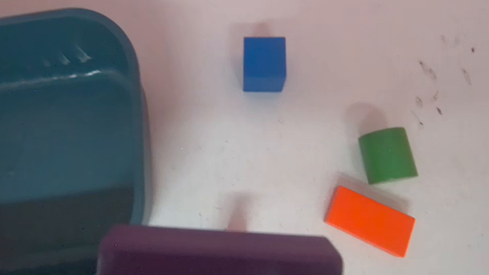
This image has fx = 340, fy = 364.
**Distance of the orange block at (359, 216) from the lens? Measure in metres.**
0.226 metres

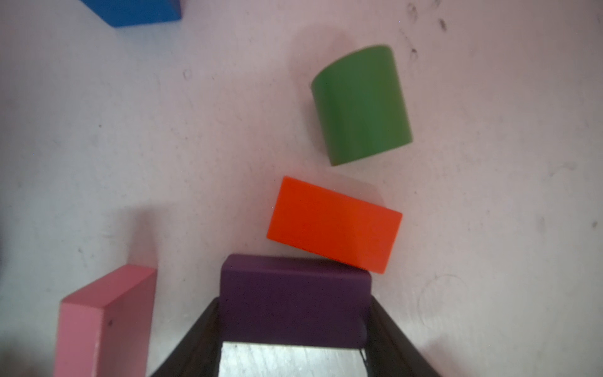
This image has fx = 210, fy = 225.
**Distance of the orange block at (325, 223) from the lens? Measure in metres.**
0.086 metres

